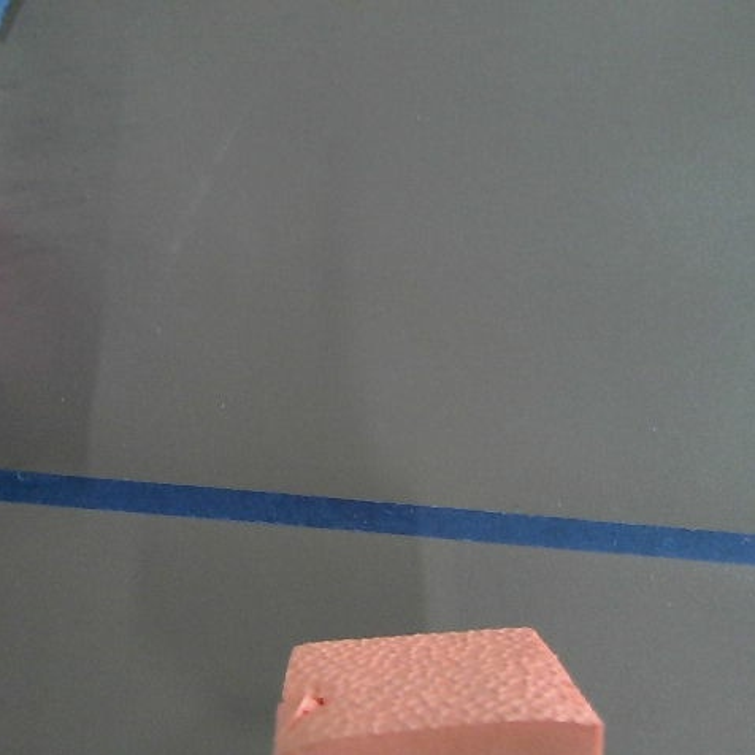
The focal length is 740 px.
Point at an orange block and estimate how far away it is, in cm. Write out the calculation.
Location: (435, 698)
Edge pixels: (283, 694), (582, 694)
Apparent span = 582 − 283 = 299 px
True span ≈ 5.7 cm
Distance = focal length × true span ÷ apparent span = 740 × 5.7 ÷ 299 = 14.1 cm
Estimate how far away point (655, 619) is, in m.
0.234
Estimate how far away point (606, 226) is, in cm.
24.8
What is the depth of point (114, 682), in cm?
22.6
